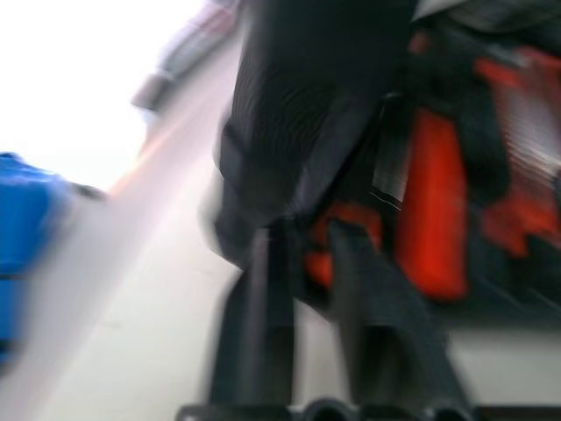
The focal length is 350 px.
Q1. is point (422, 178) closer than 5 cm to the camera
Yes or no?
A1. No.

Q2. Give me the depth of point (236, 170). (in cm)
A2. 11.7

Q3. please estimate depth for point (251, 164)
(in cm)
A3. 11.2

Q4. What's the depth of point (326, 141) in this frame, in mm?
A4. 105

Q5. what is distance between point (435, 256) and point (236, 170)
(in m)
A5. 0.069

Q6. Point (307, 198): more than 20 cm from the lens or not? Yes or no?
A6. No.

